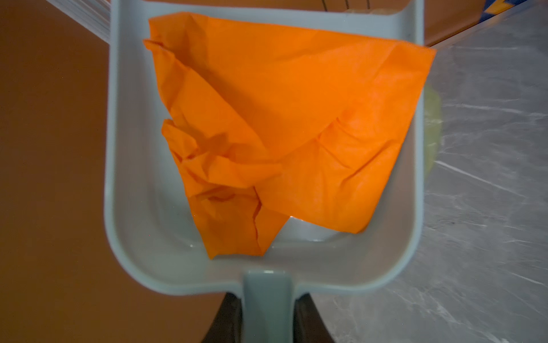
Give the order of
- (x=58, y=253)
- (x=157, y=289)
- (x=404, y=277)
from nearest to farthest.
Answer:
(x=157, y=289)
(x=58, y=253)
(x=404, y=277)

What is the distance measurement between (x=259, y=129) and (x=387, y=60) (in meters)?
0.06

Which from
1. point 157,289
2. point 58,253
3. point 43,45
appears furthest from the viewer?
point 43,45

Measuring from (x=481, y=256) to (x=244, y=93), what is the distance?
0.46 meters

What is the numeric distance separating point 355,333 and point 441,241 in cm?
23.1

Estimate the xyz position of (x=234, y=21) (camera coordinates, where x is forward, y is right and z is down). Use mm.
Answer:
(87, -15, -62)

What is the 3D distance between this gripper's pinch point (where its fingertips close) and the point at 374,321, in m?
0.41

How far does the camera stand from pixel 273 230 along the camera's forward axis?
9.7 centimetres

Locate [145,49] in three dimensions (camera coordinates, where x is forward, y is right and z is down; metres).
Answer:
(0.092, -0.058, -0.053)

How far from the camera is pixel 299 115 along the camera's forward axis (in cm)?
8.8

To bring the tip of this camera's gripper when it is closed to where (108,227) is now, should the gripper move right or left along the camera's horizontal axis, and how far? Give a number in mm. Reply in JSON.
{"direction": "left", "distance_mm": 65}

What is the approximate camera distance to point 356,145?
88 mm

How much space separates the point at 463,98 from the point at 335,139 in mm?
485

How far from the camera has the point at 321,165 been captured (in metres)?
0.09

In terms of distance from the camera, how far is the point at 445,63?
42.2 cm

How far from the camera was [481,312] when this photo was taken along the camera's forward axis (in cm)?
30.0

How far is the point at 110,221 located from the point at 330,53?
0.12m

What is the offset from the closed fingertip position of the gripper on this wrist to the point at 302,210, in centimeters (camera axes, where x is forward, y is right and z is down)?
(0.1, 1.8, -3.1)

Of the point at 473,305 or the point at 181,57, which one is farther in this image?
the point at 473,305

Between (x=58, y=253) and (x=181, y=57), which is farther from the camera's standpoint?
(x=58, y=253)

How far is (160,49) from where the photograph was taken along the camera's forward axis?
0.09 m

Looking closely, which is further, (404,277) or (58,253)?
(404,277)

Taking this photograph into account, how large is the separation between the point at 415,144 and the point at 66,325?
425 mm

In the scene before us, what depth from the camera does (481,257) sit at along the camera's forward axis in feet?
1.04

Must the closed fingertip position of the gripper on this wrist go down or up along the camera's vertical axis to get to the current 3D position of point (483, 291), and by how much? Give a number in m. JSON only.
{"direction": "down", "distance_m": 0.132}

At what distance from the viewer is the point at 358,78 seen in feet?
0.28

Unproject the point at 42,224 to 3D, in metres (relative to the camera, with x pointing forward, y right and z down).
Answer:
(0.255, -0.301, 0.070)
